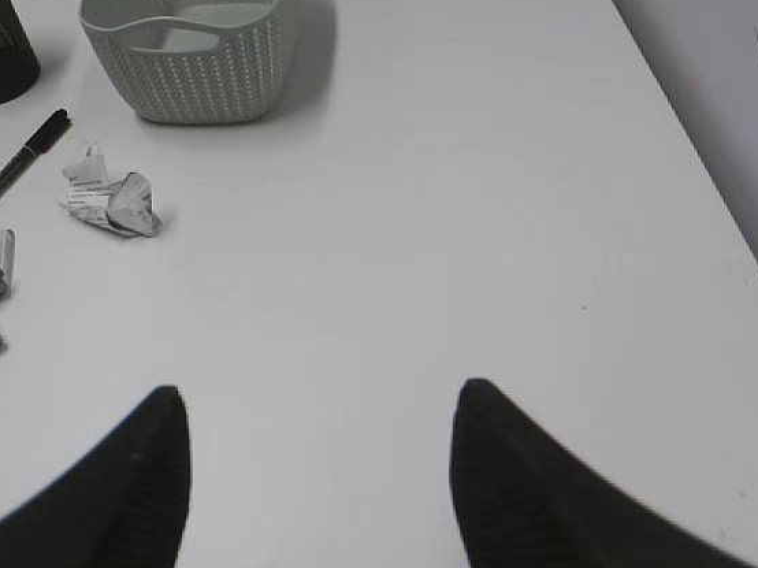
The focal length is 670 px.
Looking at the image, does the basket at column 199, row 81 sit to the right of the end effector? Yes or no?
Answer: no
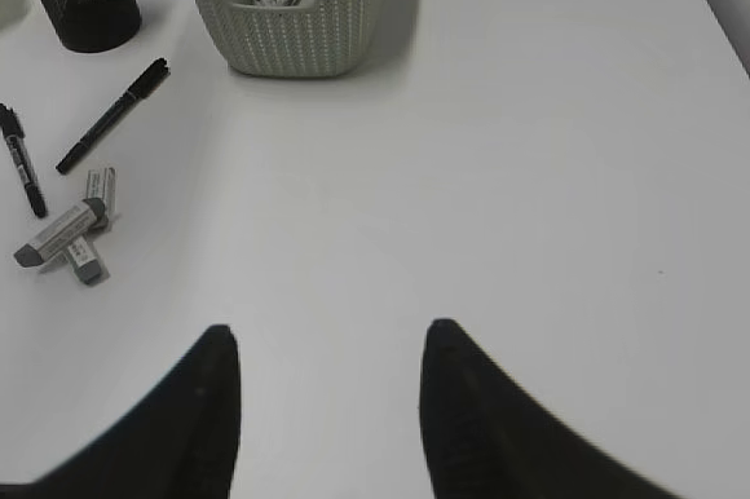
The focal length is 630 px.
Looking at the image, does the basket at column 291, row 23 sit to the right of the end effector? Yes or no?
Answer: no
